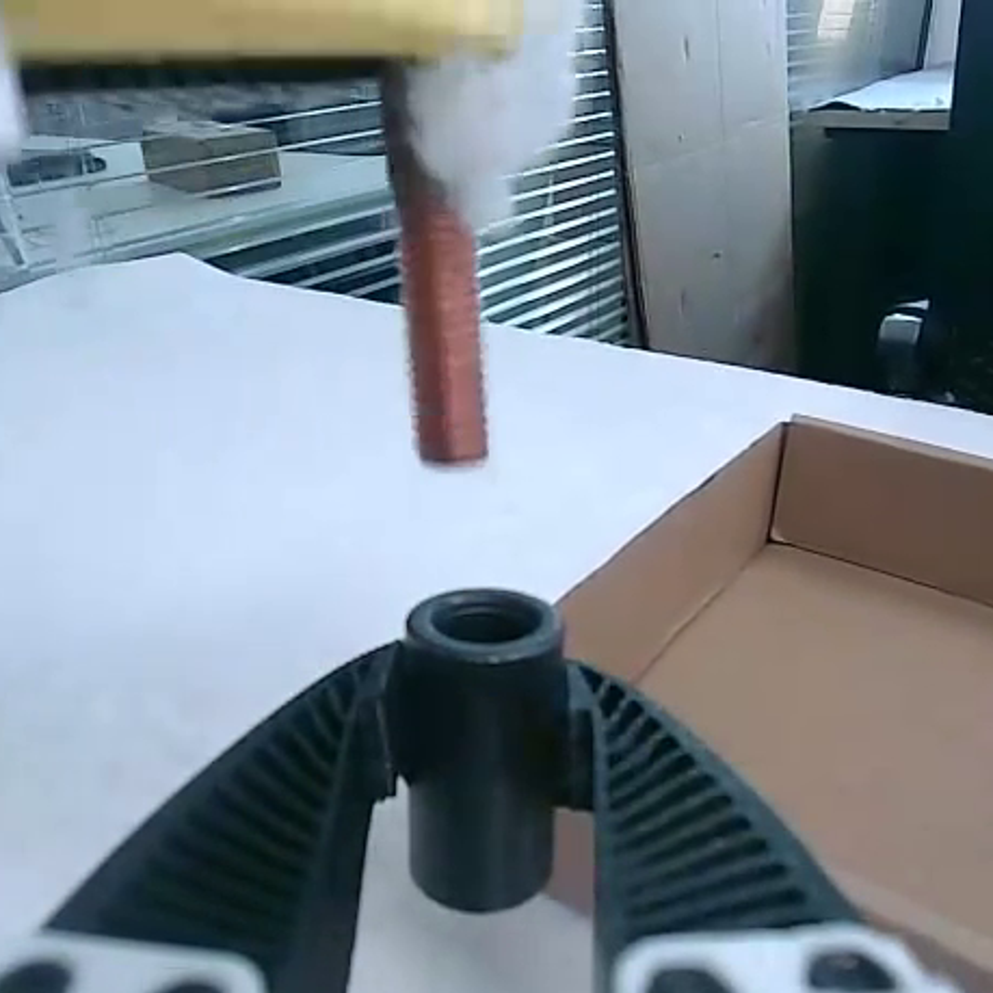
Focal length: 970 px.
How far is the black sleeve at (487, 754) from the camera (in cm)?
12.5
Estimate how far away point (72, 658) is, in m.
0.28
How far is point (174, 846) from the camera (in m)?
0.09
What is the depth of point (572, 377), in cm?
44.8
